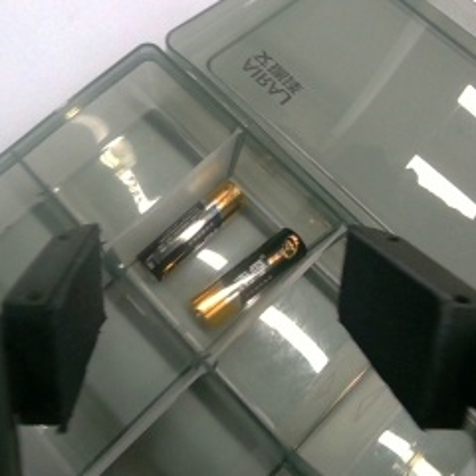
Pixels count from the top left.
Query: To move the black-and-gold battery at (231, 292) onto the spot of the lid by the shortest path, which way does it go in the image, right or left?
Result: right
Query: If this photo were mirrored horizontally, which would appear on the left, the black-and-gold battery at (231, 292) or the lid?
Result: the lid
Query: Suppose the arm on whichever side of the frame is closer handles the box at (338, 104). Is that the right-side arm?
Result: yes
